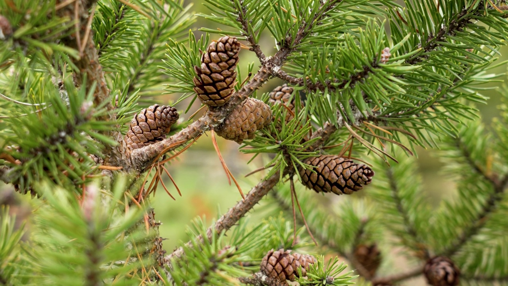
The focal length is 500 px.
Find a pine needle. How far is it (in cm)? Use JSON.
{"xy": [224, 165], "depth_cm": 29.5}
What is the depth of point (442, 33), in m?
0.30
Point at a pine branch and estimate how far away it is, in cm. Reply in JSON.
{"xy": [252, 197], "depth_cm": 33.3}
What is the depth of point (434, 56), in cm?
30.3
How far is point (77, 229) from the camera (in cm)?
19.9
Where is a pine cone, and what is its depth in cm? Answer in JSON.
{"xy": [335, 175], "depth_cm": 30.9}
